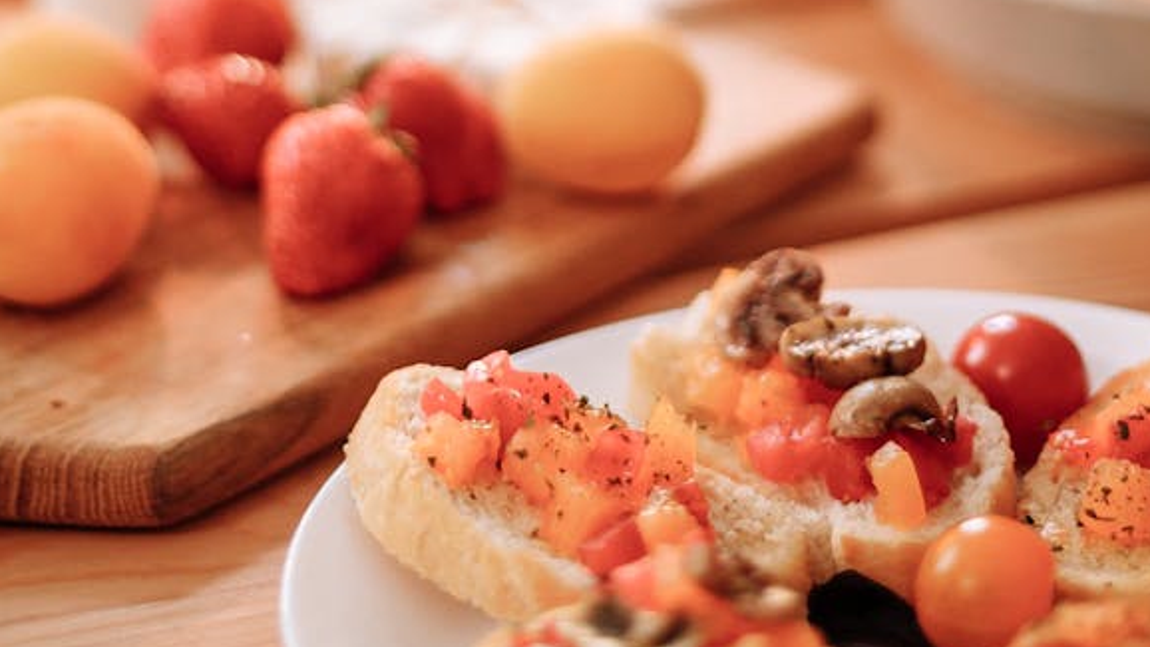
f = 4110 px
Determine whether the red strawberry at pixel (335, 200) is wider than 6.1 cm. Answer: nope
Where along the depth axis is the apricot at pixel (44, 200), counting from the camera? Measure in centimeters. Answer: 82.8 cm
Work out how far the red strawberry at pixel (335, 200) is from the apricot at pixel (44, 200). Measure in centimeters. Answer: 5.9 cm
